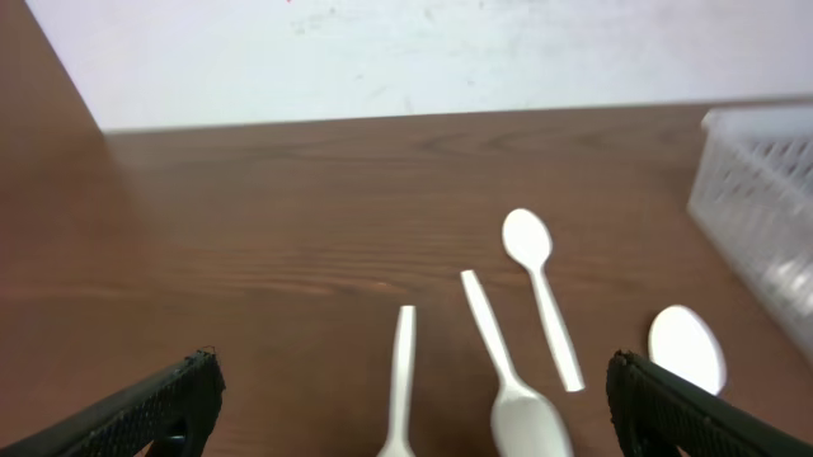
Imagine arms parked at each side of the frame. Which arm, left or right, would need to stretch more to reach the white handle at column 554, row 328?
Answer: left
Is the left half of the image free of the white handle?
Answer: yes
